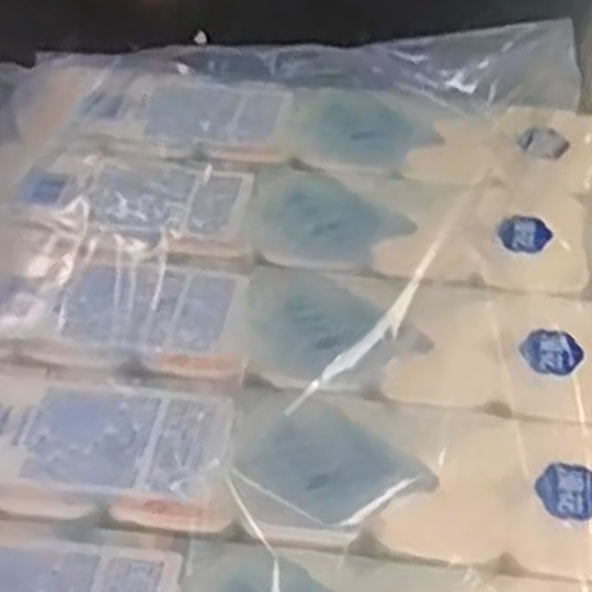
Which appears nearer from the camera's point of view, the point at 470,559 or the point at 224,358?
the point at 470,559

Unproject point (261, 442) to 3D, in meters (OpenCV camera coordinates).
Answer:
(-0.017, 0.073, 0.532)

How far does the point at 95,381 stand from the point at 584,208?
12.81 inches

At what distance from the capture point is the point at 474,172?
0.68 m

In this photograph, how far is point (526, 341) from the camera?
581 millimetres

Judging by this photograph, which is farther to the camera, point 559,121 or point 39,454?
point 559,121

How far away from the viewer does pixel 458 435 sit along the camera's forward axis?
1.753 ft

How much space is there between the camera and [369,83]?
0.71 meters

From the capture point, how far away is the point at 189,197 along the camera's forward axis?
0.66m

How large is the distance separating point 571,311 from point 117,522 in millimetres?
279

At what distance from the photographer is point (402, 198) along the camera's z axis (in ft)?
2.20

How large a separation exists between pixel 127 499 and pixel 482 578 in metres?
0.17

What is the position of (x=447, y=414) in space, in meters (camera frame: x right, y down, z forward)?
(0.078, 0.061, 0.544)

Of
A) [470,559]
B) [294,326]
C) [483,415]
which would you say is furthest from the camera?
[294,326]

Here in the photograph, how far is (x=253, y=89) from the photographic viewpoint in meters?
0.75

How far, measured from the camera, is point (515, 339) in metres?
0.58

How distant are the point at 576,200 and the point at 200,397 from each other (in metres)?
0.28

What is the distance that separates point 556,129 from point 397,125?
105 millimetres

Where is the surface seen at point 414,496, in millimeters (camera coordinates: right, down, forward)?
(57, 97, 508)

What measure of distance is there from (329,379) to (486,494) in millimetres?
96

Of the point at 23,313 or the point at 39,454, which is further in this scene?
the point at 23,313

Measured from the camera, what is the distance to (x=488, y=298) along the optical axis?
1.969 feet

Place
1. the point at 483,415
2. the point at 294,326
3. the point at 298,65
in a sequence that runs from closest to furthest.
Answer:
the point at 483,415, the point at 294,326, the point at 298,65
